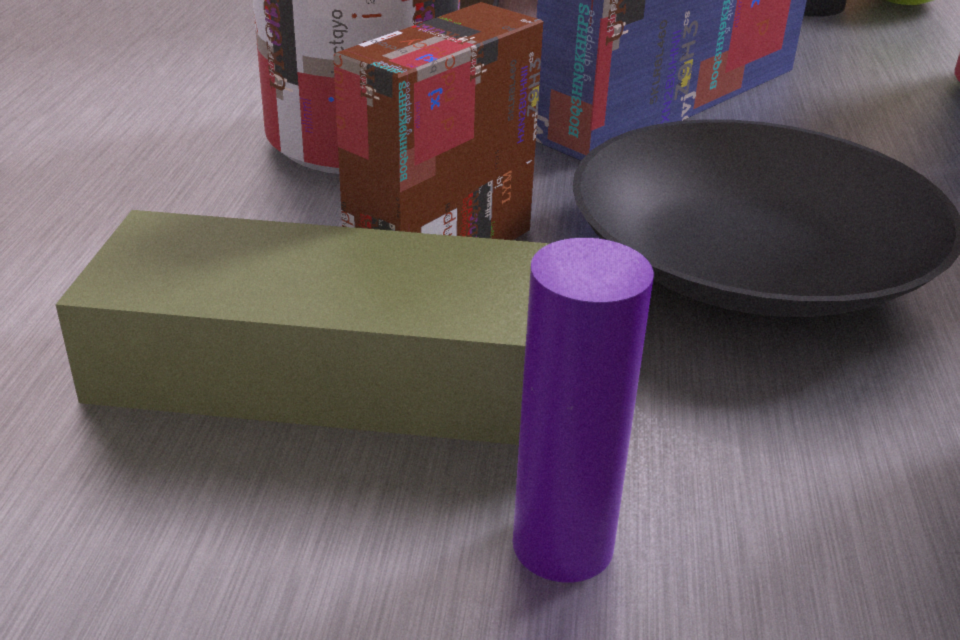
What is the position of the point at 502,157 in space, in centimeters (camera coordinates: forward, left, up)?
(38.2, -0.8, 5.9)

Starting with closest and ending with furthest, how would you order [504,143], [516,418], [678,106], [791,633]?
[791,633] → [516,418] → [504,143] → [678,106]

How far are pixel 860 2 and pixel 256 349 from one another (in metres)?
0.527

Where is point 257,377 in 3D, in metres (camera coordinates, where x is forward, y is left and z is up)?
(0.308, 0.065, -0.017)

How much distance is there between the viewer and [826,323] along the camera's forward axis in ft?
1.212

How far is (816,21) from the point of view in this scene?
0.641m

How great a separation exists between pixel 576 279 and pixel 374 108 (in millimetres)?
134

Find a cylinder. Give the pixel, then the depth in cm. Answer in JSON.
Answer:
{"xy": [578, 403], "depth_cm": 23.6}

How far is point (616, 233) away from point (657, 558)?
0.151 metres

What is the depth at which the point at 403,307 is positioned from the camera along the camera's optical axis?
12.01 inches

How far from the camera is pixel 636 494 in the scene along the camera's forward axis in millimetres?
296

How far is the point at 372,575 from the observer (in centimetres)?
26.8

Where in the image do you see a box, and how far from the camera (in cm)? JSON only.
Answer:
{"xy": [441, 125], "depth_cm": 34.8}

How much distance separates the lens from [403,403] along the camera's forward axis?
30.7 cm

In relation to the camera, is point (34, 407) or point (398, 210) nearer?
point (34, 407)

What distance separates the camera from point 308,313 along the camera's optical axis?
0.301 meters

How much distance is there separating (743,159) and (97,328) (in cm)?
26.9

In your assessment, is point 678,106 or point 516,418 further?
point 678,106

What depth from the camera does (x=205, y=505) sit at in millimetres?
287
